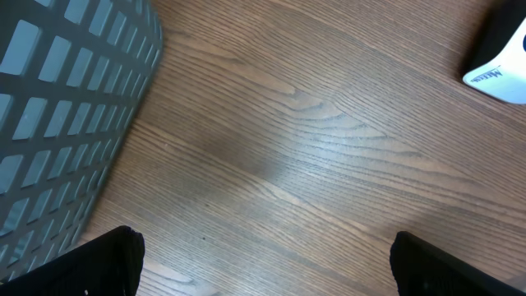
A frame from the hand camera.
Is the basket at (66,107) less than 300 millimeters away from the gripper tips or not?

Yes.

